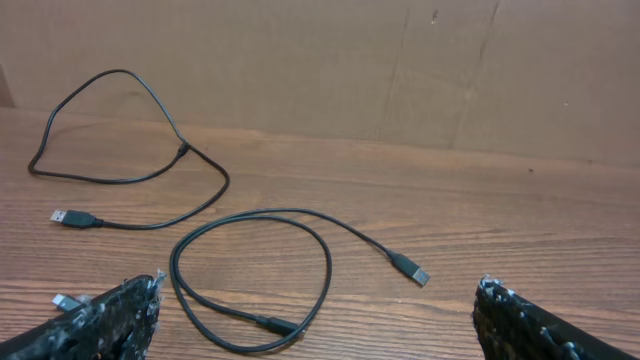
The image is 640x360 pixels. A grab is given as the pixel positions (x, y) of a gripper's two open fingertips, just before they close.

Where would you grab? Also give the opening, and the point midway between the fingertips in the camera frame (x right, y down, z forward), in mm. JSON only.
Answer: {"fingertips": [[58, 238], [92, 209]], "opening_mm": 50, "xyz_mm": [-261, 46, 343]}

